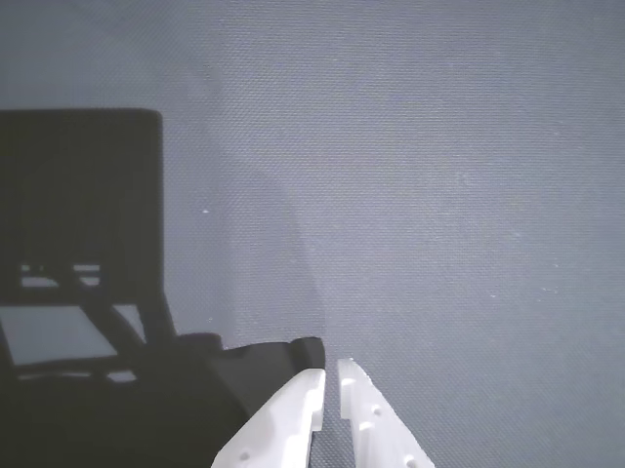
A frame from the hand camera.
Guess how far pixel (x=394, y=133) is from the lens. 13.2 cm
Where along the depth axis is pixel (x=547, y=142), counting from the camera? 13.4 cm
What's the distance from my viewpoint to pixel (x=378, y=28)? 13.2 cm
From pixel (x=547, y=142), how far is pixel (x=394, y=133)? 4.2 cm
